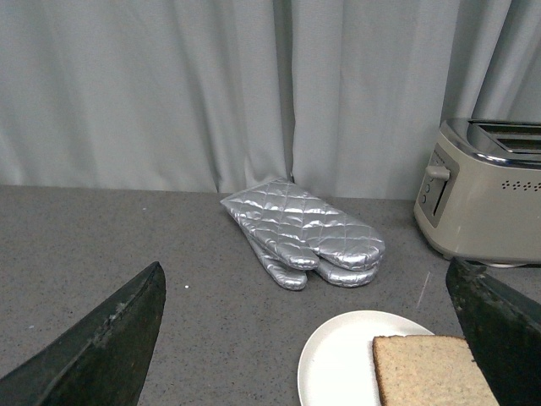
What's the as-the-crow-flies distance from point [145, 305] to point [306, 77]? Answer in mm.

~526 mm

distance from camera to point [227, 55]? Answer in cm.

~56.3 cm

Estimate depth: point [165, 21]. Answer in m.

~0.523 m

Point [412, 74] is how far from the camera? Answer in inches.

~21.4 in

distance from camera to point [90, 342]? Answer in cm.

~6.6 cm

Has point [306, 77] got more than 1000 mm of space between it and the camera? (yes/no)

No

